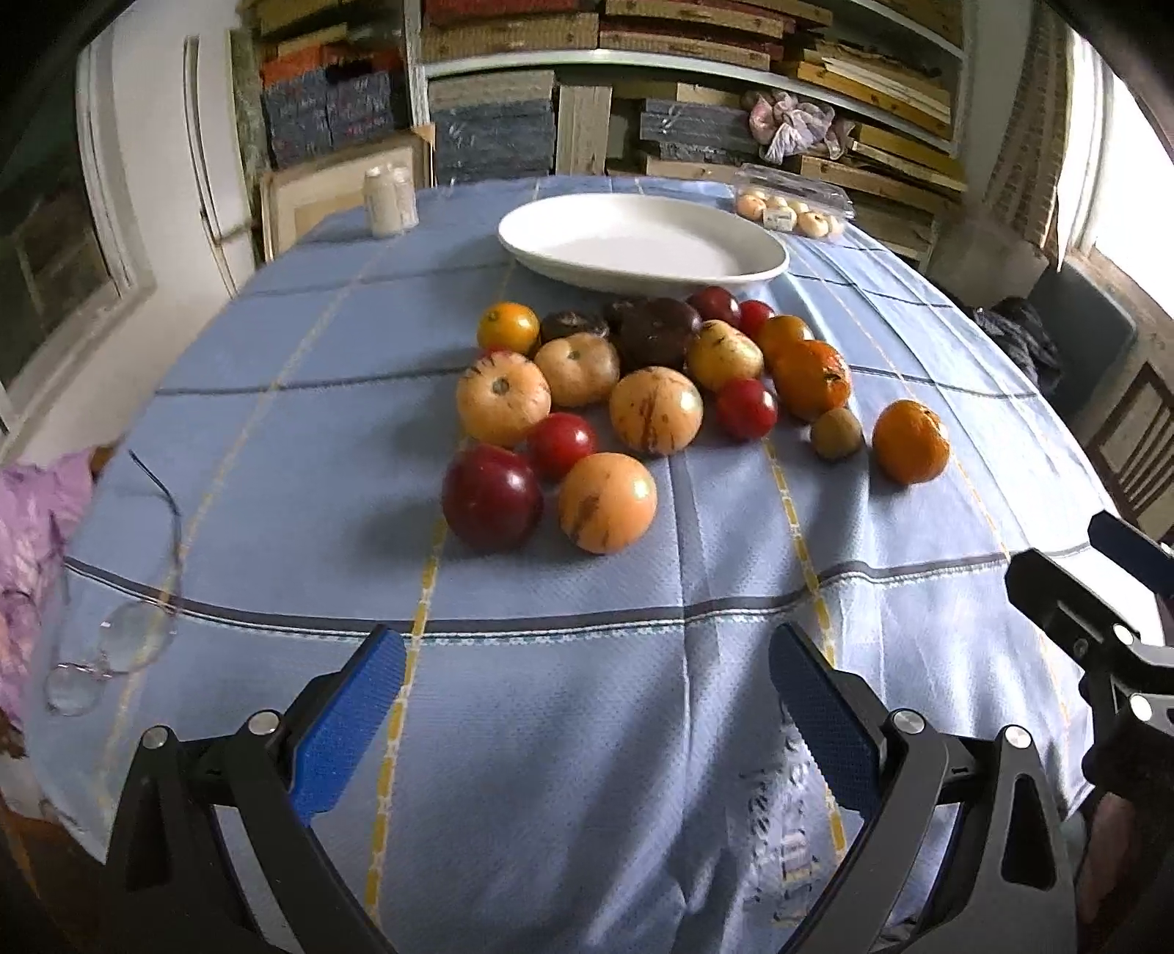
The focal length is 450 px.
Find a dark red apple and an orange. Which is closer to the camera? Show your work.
Dark red apple: pixel (491, 498), depth ≈ 16.5 cm
Orange: pixel (910, 445), depth ≈ 19.2 cm
Comparison: 16.5 < 19.2
Closer to the camera: dark red apple
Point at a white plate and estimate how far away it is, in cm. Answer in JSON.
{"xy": [596, 240], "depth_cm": 39.6}
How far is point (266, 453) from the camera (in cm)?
22.0
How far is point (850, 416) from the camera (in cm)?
21.0
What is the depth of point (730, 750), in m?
0.13
